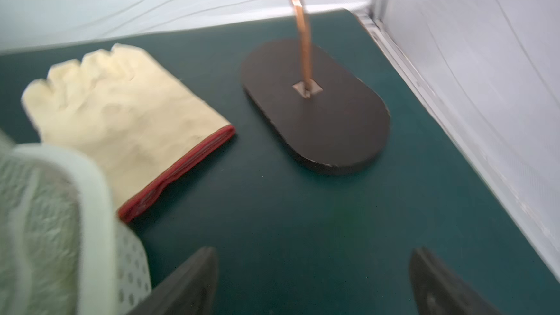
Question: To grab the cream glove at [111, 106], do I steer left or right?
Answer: Left.

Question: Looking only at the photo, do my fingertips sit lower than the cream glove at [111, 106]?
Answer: Yes.

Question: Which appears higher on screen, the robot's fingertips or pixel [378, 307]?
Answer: The robot's fingertips.

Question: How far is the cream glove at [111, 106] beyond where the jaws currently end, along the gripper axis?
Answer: About 17.9 centimeters.

